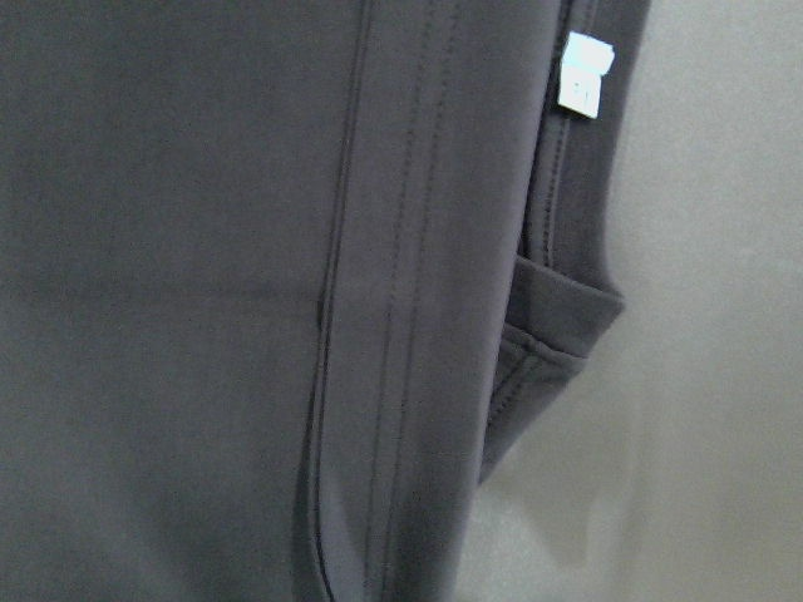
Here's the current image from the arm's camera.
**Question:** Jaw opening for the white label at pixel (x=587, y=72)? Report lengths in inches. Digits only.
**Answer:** 0.5

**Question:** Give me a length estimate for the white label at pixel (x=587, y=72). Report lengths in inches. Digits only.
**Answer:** 0.8

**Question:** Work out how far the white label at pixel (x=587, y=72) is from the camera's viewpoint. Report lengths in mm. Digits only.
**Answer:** 148

